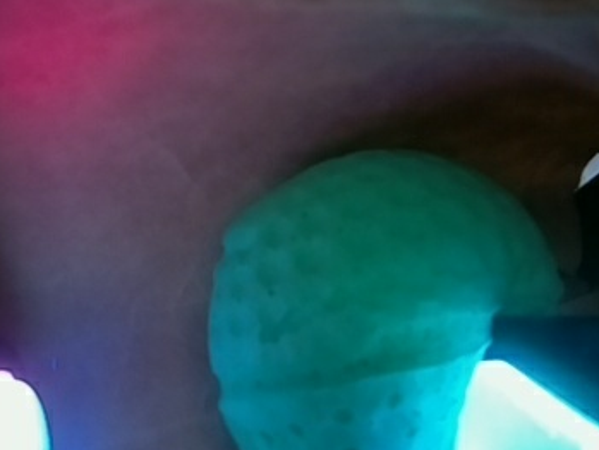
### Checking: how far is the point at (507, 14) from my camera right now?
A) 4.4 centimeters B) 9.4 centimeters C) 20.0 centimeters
B

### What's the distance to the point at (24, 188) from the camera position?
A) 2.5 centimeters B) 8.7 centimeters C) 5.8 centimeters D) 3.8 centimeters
B

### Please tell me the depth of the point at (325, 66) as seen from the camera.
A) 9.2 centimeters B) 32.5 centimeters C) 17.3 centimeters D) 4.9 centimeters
A

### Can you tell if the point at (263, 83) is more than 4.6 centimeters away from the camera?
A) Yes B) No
A

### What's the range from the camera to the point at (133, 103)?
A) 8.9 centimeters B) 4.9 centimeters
A

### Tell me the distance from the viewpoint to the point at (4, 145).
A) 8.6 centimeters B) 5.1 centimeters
A

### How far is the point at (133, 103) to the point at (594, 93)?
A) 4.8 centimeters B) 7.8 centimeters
B

